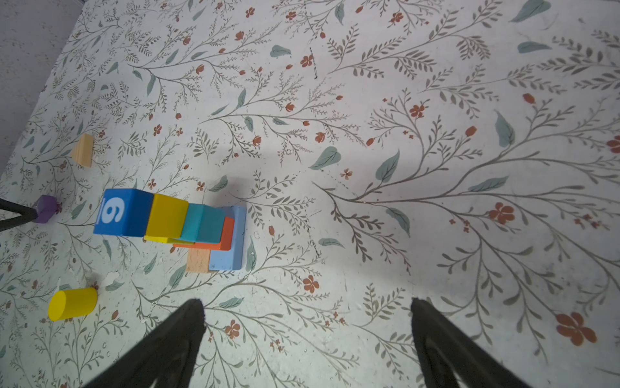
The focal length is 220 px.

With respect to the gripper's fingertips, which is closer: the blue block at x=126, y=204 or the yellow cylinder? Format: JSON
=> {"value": "blue block"}
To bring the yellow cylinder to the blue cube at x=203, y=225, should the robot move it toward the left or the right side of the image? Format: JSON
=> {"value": "right"}
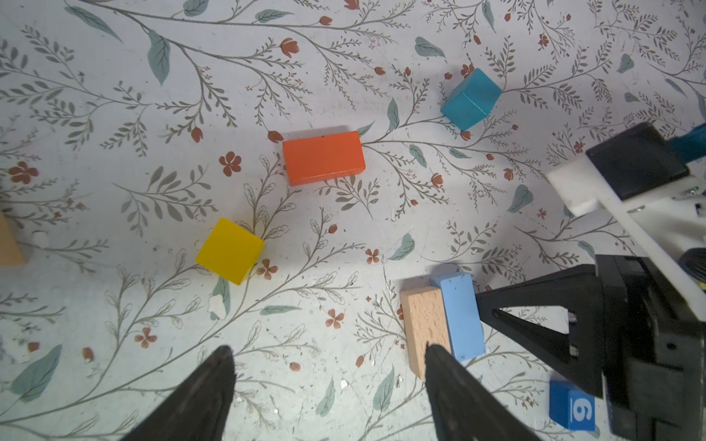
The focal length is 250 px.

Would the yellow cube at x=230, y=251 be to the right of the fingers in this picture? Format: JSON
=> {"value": false}
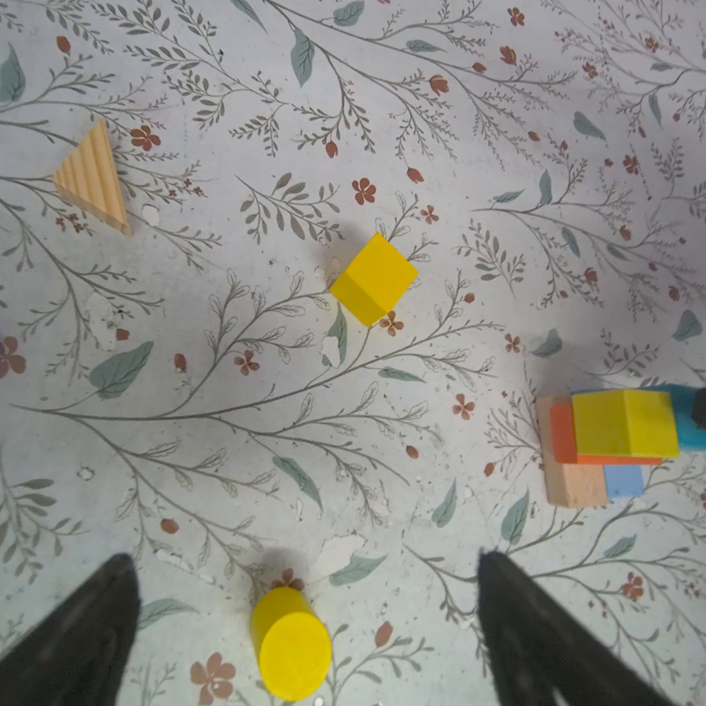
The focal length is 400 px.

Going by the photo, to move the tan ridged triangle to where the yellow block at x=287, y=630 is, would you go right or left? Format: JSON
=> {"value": "right"}
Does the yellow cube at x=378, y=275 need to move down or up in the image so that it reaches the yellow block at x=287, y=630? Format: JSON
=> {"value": "down"}
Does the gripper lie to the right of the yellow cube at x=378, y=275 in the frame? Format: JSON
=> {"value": false}
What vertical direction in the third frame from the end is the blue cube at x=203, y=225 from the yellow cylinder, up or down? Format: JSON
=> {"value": "up"}
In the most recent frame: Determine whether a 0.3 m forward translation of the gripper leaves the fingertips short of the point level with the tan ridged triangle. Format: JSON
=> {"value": false}
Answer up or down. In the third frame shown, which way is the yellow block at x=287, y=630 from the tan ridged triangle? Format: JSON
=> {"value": "down"}
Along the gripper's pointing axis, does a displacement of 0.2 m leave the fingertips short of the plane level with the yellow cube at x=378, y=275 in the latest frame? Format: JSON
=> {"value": false}
